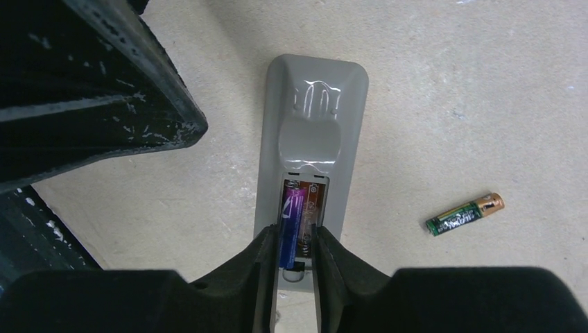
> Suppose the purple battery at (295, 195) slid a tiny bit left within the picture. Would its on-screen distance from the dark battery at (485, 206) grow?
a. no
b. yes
b
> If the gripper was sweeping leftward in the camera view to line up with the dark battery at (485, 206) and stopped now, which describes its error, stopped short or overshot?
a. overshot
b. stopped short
a
